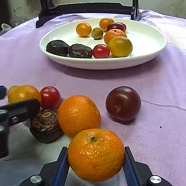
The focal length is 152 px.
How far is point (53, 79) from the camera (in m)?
0.236
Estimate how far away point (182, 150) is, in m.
0.141
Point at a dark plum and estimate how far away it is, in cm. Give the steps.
Position in the image: (123, 103)
Edge pixels: (114, 119), (131, 87)
Size in the image = sqrt((131 - 114)^2 + (119 - 87)^2) = 36 px
Actual size ≈ 4.0 cm
Depth = focal length * actual size / size in the image = 152 * 4.0 / 36 = 16.9 cm
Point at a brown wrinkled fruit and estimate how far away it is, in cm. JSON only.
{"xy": [46, 125], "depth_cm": 15.0}
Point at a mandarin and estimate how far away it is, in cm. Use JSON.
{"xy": [95, 154], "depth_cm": 9.7}
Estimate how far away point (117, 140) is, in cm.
10.8
